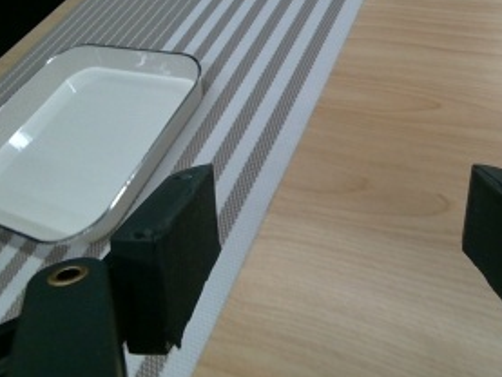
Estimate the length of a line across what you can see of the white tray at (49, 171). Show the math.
Physical size ~ 15.4 cm
Opposite edges: (8, 227), (127, 50)
Size in pixels = sqrt((127 - 8)**2 + (227 - 50)**2) = 213 px
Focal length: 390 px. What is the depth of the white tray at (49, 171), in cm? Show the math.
Distance from the camera = focal length * physical size / size in pixels = 390 * 15.4 / 213 = 28.2 cm
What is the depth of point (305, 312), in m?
0.175
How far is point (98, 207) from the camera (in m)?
0.238
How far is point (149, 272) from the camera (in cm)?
6.9
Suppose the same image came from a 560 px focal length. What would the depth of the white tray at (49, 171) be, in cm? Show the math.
Distance from the camera = focal length * physical size / size in pixels = 560 * 15.4 / 213 = 40.5 cm
